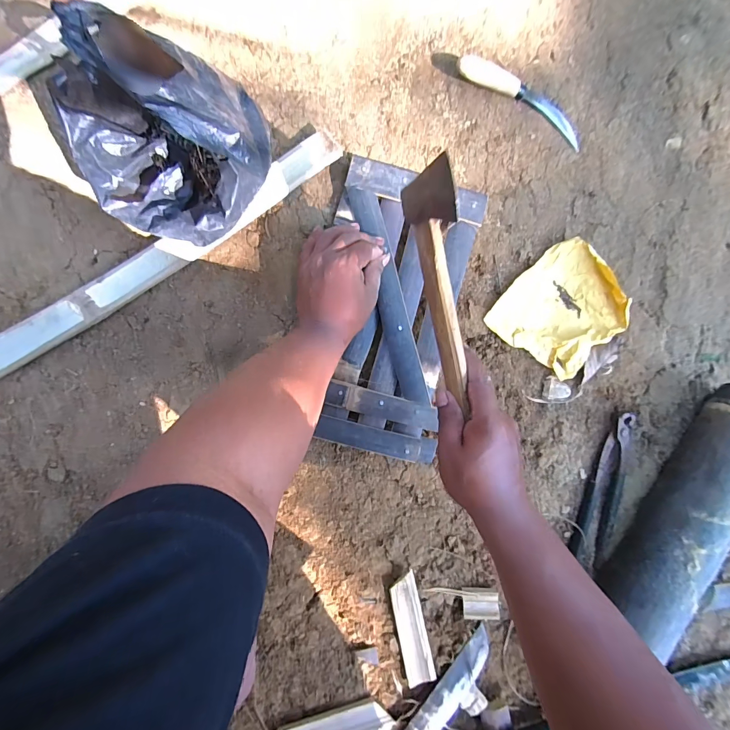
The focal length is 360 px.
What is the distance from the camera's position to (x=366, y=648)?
46.2 cm

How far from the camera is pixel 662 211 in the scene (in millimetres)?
533

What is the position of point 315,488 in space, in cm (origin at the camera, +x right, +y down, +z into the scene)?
(-6.3, 15.9, 46.2)

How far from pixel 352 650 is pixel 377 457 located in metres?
0.248

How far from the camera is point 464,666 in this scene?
0.475 m

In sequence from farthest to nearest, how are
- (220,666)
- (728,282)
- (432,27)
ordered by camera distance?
(728,282) → (432,27) → (220,666)

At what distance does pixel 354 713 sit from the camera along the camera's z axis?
0.455 meters

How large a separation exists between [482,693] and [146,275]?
684 millimetres

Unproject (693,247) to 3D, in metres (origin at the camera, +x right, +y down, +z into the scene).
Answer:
(0.493, -0.176, 0.538)

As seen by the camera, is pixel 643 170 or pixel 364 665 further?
pixel 643 170

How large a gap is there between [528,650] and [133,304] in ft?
1.712

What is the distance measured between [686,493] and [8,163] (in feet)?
2.974

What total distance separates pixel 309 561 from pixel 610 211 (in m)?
0.639

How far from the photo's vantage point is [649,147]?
0.531 meters

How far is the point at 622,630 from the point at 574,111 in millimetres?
621

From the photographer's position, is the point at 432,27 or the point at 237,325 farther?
the point at 432,27

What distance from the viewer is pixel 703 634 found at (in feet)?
1.789

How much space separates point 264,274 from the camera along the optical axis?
0.452 metres

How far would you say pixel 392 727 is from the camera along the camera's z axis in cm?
45.2

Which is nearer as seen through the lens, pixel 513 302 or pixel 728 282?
pixel 513 302

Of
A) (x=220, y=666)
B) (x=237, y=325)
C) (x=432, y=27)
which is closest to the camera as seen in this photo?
(x=220, y=666)

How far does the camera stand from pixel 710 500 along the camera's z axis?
0.447 m

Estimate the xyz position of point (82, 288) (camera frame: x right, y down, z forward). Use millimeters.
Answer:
(-320, -87, 407)
